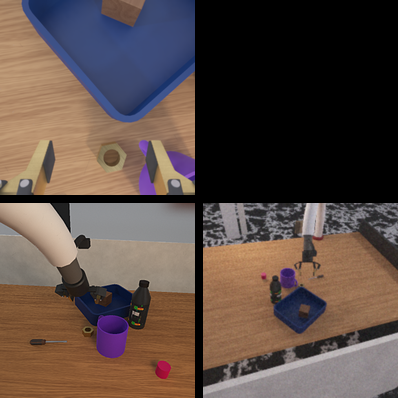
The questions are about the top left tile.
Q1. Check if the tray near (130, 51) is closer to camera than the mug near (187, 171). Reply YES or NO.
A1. NO.

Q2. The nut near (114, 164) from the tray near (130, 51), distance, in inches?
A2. 5.8

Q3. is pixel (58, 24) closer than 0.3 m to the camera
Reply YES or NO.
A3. YES.

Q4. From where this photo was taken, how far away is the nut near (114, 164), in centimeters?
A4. 23.6

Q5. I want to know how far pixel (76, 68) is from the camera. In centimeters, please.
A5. 20.9

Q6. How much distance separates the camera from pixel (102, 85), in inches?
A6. 10.0

